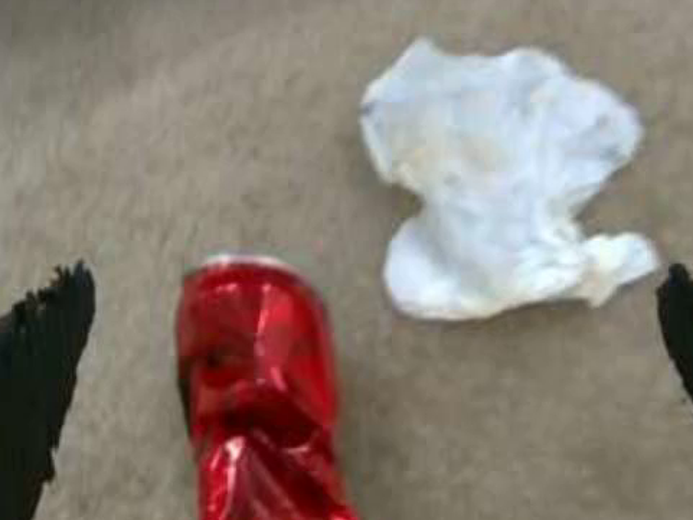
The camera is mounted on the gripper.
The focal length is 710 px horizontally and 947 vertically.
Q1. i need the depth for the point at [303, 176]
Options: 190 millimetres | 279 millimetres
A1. 279 millimetres

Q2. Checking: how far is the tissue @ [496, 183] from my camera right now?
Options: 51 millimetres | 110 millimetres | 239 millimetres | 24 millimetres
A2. 239 millimetres

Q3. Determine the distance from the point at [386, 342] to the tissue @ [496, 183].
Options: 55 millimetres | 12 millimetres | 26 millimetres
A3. 55 millimetres

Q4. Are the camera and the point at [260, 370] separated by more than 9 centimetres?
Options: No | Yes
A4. Yes

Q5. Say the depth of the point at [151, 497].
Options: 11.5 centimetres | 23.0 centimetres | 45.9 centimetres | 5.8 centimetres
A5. 23.0 centimetres

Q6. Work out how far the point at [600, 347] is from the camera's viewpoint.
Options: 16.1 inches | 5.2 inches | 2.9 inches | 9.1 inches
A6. 9.1 inches

